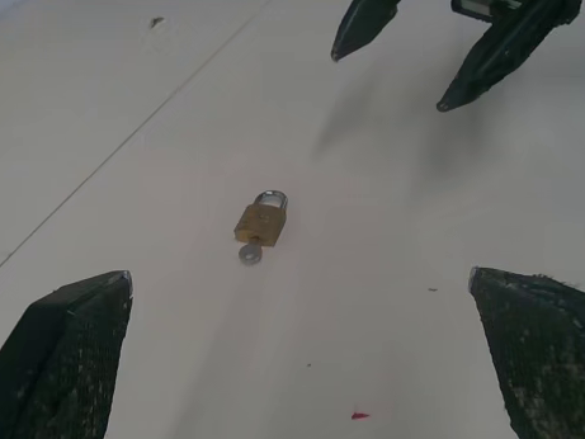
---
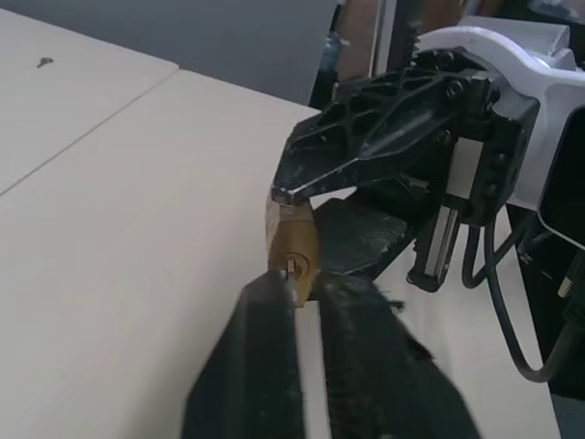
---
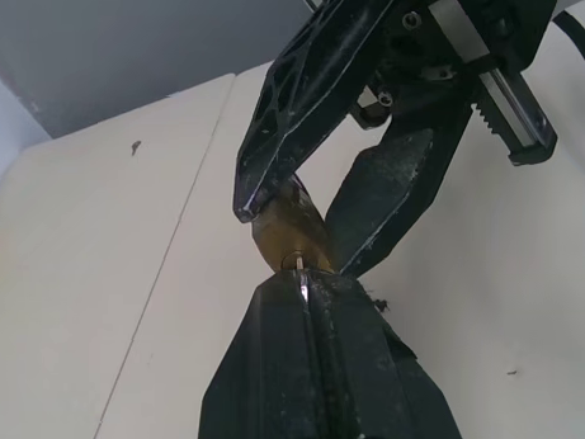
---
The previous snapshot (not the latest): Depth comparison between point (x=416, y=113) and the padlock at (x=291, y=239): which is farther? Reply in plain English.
Measured from the camera, the farther of point (x=416, y=113) and the padlock at (x=291, y=239) is point (x=416, y=113).

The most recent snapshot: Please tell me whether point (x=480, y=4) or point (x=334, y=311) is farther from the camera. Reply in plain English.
Depth comparison of point (x=480, y=4) and point (x=334, y=311): the farther is point (x=480, y=4).

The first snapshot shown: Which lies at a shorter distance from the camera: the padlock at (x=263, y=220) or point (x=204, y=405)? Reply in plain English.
Of the padlock at (x=263, y=220) and point (x=204, y=405), the one in front from the camera's view is point (x=204, y=405).

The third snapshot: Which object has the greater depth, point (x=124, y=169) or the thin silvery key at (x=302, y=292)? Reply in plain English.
Between point (x=124, y=169) and the thin silvery key at (x=302, y=292), the greater distance from the camera belongs to point (x=124, y=169).

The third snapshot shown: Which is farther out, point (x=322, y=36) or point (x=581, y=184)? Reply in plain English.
Of point (x=322, y=36) and point (x=581, y=184), the one sitting further away is point (x=581, y=184).

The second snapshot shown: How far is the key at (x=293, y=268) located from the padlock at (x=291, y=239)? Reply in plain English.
Between the key at (x=293, y=268) and the padlock at (x=291, y=239), the distance is 0.006 m.

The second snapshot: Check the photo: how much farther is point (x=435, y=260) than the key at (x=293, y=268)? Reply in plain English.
The depth gap between the key at (x=293, y=268) and the farther point (x=435, y=260) is 0.098 m.

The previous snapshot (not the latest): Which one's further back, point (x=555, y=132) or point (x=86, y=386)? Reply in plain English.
Between point (x=555, y=132) and point (x=86, y=386), the more distant from the lens is point (x=86, y=386).

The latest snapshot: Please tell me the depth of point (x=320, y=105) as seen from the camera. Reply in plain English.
Point (x=320, y=105) has a depth from the camera of 0.119 m.

